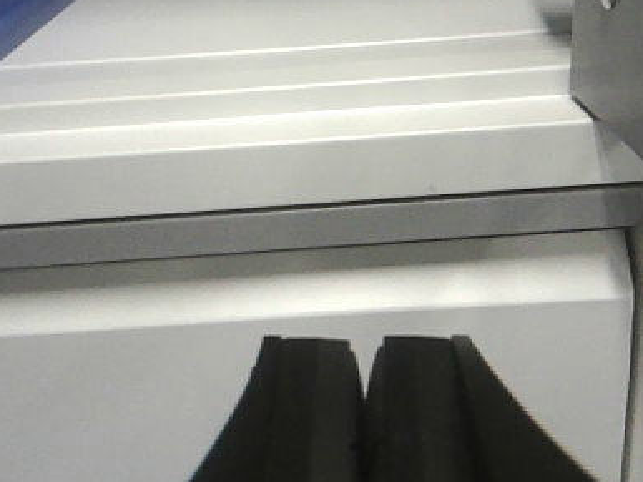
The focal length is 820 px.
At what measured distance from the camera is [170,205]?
0.27 m

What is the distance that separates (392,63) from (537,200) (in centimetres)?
7.8

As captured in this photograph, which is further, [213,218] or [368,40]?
[368,40]

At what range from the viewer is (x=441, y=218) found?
0.907ft

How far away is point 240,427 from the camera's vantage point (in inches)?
3.69

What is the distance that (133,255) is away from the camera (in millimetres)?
286

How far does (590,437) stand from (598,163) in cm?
11.5

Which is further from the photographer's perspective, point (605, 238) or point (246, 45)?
point (246, 45)

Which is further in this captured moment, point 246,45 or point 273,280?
point 246,45

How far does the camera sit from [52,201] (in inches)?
10.73

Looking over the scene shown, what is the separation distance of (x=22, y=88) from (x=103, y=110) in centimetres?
4.5

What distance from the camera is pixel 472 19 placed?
0.35 metres

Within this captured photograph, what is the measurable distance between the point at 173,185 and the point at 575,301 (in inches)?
5.70

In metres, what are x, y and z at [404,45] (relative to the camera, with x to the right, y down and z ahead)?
(0.033, -0.078, 0.322)

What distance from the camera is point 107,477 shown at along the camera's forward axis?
326mm

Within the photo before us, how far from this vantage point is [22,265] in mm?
290

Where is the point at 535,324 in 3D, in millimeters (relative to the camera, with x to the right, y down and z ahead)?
(77, 30, 294)

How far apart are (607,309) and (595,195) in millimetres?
46

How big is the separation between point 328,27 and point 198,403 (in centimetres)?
16.5

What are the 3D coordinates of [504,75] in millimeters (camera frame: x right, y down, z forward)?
(65, -59, 288)

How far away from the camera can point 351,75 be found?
300 millimetres
